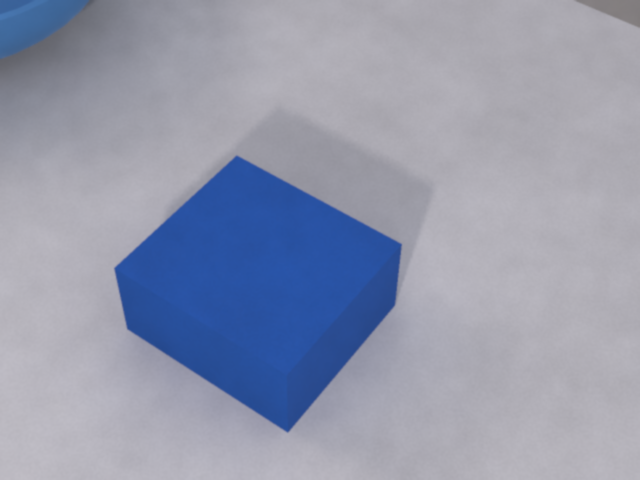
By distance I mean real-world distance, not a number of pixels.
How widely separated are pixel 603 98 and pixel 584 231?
6.7 cm

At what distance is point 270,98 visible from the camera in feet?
1.284

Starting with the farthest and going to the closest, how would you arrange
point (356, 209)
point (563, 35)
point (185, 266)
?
point (563, 35) > point (356, 209) > point (185, 266)

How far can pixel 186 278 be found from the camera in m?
0.299

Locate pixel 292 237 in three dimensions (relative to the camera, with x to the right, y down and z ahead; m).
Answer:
(-0.008, -0.001, 0.309)

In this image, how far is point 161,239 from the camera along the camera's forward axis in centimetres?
30.8

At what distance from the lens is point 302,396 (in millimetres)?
297

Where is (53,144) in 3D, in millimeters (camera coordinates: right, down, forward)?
(-93, -33, 375)

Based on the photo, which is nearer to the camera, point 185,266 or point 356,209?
point 185,266

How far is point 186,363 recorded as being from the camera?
1.028 ft

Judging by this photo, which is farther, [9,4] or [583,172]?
[9,4]

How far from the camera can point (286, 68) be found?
0.402 m

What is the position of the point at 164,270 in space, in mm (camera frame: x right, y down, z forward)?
(-44, 9, 301)

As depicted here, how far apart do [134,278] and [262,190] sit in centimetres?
4.8

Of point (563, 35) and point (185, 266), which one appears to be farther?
point (563, 35)

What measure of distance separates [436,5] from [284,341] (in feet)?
0.640

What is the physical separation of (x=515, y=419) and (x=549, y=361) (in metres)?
0.023

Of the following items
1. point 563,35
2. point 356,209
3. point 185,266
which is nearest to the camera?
point 185,266

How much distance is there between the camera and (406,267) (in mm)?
341

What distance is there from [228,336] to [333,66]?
0.495 feet

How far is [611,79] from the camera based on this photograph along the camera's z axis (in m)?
0.400

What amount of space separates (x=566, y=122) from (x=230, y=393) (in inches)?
6.41

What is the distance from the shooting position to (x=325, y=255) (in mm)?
305
